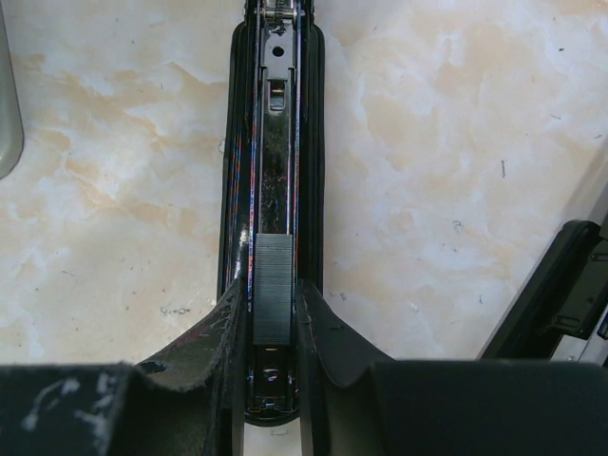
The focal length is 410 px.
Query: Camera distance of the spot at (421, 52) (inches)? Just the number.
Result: 7
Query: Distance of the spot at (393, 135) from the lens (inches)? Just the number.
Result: 7
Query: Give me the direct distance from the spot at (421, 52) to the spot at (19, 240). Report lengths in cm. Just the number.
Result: 18
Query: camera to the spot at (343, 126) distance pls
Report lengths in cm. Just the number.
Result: 17
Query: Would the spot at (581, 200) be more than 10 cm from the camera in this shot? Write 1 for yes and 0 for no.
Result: 1
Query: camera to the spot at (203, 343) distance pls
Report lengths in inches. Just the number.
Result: 3
